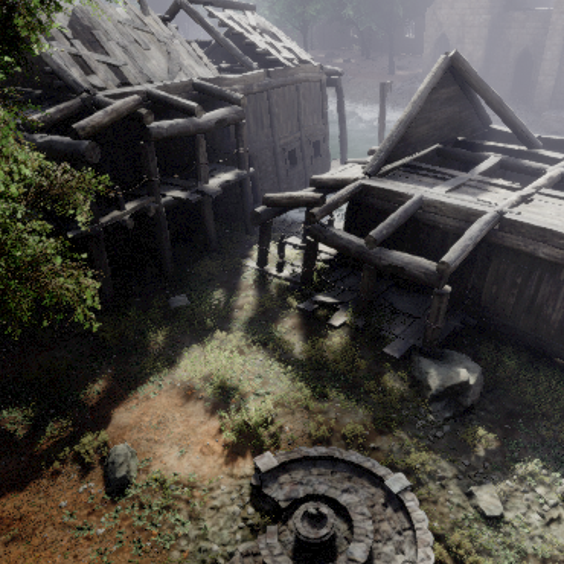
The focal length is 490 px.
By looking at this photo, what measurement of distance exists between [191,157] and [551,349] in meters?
14.7

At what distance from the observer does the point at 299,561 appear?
8.07 metres

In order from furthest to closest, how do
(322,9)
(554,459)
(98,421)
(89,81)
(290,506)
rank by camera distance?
(322,9)
(89,81)
(98,421)
(554,459)
(290,506)

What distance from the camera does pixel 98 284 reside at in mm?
7135

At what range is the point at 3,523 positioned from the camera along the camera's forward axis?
9478 mm

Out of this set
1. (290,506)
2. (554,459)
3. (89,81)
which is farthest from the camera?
(89,81)

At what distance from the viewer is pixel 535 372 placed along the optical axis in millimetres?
11501

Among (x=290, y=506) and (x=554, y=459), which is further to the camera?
(x=554, y=459)

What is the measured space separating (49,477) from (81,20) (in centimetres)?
1649

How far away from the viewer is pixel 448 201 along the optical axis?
13825 millimetres

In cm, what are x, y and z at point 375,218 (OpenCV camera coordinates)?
(304, -201, 1583)

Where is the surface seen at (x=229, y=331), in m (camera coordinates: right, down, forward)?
(-1.57, 1.52, 14.62)

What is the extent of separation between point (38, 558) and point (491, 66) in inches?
1799

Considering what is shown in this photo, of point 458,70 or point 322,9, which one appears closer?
point 458,70

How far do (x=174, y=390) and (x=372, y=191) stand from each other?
852cm

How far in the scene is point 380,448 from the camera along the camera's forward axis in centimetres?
1077

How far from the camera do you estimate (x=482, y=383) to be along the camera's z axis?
11720 mm

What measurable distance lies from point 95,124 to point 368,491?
12.1 metres

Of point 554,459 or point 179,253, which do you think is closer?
point 554,459

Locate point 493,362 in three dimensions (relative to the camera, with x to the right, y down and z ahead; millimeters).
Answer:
(5779, 2206, 13055)

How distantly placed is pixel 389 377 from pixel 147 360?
662cm

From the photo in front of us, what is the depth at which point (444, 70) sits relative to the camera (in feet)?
55.8

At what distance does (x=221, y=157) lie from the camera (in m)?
21.4
